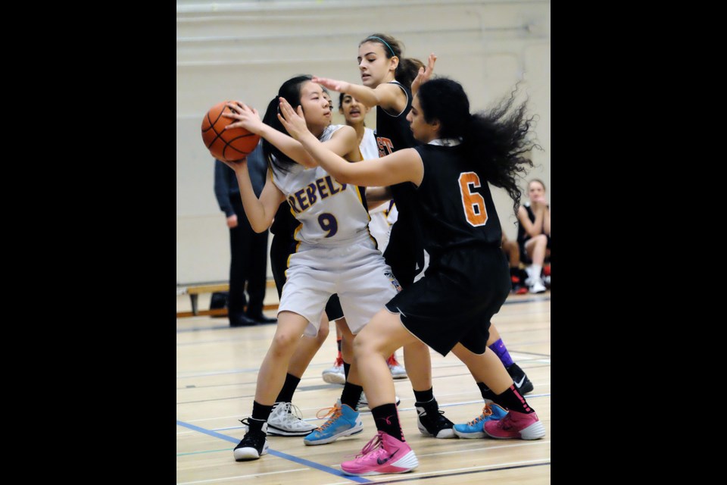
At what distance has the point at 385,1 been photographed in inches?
998

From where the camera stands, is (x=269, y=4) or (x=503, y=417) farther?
(x=269, y=4)

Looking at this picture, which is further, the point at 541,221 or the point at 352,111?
the point at 541,221

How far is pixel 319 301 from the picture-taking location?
6680 millimetres

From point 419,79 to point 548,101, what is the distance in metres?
19.6

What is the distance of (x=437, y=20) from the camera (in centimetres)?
2583

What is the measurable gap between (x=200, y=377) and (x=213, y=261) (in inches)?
566

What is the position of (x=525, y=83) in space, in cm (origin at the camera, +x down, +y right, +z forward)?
(-247, 253, 2612)

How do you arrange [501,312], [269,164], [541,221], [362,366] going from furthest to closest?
[541,221], [501,312], [269,164], [362,366]

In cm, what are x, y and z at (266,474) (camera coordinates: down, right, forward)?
(81, -34, 587)

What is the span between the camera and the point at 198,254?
25406 mm

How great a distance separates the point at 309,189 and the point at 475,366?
98cm

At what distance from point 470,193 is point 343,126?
81cm

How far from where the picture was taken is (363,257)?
6.79m

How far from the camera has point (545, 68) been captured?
26.6 m

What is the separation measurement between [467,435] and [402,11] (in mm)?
19178

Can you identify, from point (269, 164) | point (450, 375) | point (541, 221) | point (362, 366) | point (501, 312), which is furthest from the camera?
point (541, 221)

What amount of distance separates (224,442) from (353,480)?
166 centimetres

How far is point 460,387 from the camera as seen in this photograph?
30.4 ft

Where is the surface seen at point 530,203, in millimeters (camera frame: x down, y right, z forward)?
(-517, 2214, 22219)

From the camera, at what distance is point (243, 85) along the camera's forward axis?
82.6ft

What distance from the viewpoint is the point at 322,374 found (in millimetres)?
10477
